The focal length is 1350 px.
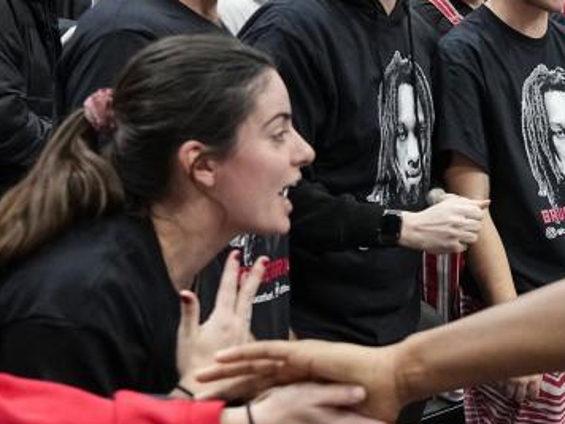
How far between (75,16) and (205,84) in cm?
303

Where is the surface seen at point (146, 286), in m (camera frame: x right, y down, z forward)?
(-0.18, 0.10, 1.88)

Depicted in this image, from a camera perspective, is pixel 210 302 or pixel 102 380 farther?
pixel 210 302

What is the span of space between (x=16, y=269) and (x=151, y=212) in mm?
244

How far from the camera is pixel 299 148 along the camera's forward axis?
214 centimetres

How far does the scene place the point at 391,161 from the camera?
10.1 ft

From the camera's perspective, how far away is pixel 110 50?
264cm

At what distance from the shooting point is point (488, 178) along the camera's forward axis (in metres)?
3.31

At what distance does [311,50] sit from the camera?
293 centimetres

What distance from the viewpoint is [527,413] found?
3239mm

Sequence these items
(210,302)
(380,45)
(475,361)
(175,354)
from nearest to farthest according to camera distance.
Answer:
1. (475,361)
2. (175,354)
3. (210,302)
4. (380,45)

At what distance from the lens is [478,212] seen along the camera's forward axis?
2656 millimetres

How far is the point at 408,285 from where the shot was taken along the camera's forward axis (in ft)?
10.1

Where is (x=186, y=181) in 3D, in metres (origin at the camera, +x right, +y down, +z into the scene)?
(-0.14, -0.04, 2.01)

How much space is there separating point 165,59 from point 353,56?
0.98m

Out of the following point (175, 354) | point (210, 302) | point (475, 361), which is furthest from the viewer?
point (210, 302)

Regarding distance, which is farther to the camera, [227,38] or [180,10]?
[180,10]

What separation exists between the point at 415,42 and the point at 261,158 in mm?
1264

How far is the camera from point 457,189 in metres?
3.27

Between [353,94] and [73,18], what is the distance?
7.20 ft

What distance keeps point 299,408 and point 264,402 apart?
0.04m

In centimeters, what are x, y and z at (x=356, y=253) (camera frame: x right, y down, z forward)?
(16, 9, 296)

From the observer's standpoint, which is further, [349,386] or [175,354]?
[175,354]
